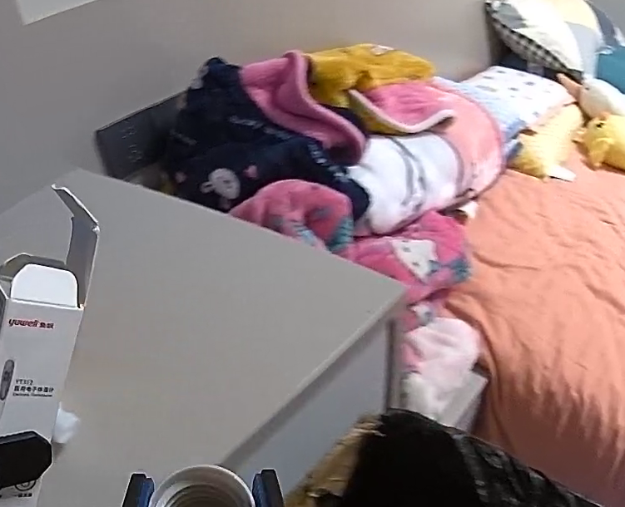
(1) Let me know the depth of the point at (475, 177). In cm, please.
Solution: ~90.3 cm
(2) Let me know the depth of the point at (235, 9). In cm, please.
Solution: ~77.6 cm
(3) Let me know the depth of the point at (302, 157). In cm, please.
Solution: ~58.9 cm
